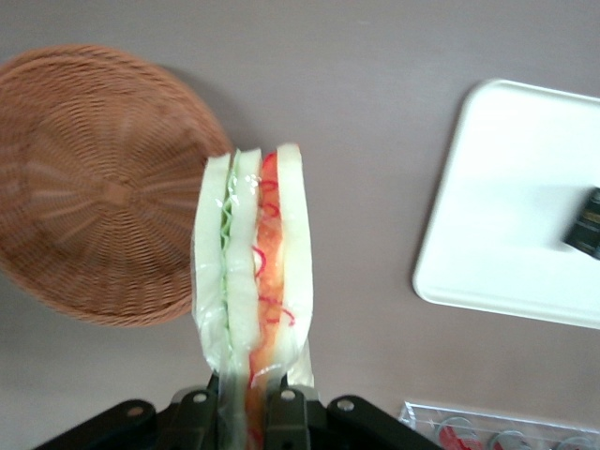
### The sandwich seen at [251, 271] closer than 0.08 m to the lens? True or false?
False

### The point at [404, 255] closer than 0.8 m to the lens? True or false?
True

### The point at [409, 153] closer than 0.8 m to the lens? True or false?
True

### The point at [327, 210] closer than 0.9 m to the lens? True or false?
True

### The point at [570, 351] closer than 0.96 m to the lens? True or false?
True

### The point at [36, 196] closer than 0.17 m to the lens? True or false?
False

